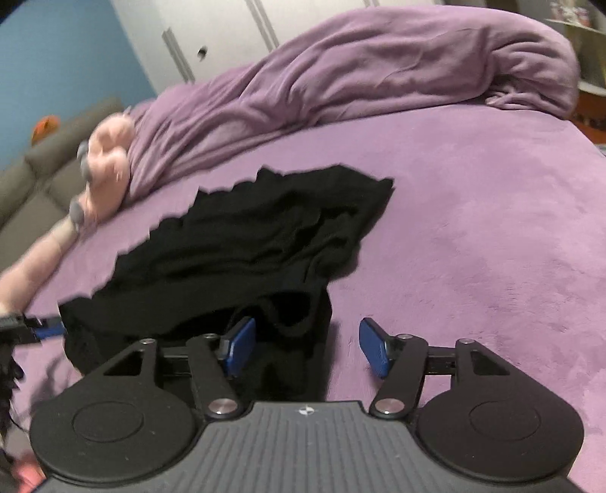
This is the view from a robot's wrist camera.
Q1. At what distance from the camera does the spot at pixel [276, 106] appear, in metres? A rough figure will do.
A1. roughly 0.59 m

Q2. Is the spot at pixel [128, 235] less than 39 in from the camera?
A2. yes

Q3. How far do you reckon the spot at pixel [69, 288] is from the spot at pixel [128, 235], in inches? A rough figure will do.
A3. roughly 9 in

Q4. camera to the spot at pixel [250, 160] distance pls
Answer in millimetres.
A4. roughly 594 mm

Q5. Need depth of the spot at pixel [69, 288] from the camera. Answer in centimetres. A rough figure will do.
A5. roughly 55 cm

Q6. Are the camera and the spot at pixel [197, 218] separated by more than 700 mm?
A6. no

